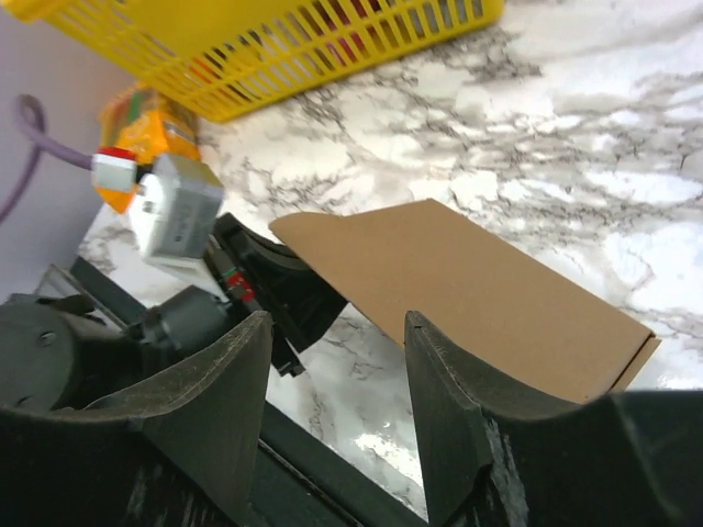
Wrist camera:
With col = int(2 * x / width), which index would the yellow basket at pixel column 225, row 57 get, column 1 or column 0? Column 0.
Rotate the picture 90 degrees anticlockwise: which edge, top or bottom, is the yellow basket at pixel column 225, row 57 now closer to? Bottom.
